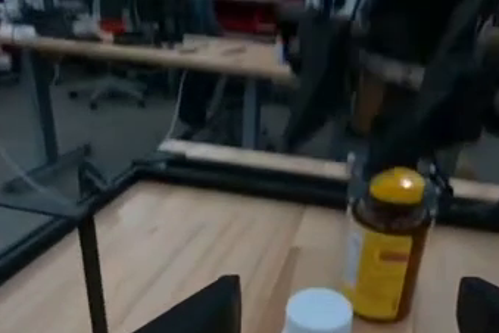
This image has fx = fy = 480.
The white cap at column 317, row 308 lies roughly 204 millimetres from the fingertips.
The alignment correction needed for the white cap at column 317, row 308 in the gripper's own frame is 10 millimetres left and 105 millimetres down.
